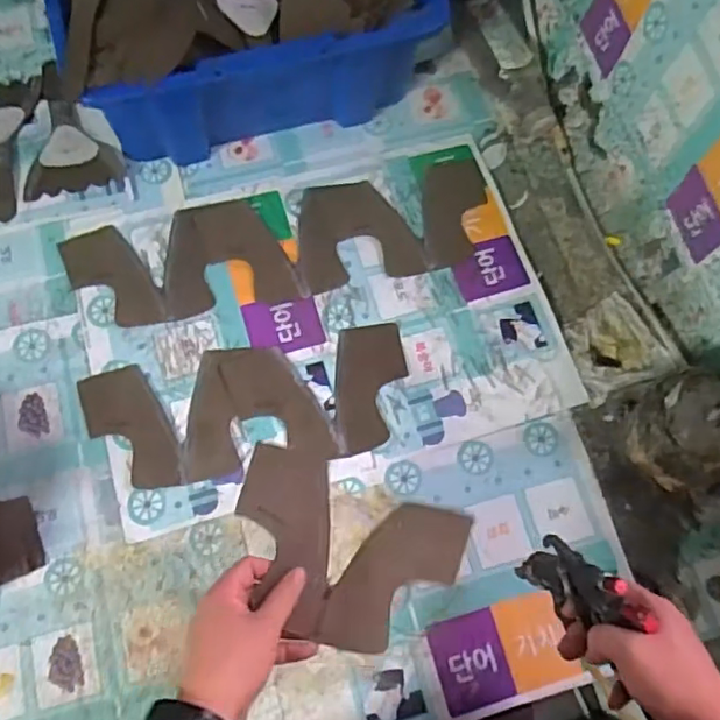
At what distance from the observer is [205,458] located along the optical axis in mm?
712

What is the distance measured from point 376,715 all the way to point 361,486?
219 millimetres

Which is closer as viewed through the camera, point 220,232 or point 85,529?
point 85,529

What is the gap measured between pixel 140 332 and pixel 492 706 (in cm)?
53.7

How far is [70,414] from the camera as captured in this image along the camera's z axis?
2.388ft

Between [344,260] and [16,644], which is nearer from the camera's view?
[16,644]

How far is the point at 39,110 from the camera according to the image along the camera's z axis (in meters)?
0.873

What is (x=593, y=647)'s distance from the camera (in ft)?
1.616

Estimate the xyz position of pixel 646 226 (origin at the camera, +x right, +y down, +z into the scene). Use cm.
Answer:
(33.5, -15.6, 78.7)

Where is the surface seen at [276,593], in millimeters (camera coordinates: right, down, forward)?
(-65, 181, 522)

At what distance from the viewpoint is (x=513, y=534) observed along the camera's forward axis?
70.6 cm

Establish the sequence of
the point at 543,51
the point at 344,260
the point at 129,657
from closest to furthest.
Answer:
the point at 129,657, the point at 344,260, the point at 543,51

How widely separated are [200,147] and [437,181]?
0.300 metres

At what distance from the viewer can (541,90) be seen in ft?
2.894

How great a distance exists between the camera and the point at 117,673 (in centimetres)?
64.3

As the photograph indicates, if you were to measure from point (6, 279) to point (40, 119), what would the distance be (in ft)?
0.738

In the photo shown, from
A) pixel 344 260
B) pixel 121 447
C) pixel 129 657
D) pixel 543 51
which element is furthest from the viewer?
pixel 543 51

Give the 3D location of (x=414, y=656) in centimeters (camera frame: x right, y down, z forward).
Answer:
(5.3, 29.1, 66.1)

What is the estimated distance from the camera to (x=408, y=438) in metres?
0.736

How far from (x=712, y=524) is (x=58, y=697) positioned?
0.682m

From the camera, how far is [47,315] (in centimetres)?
77.8

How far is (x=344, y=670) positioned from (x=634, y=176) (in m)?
0.638

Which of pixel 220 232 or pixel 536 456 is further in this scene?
pixel 220 232
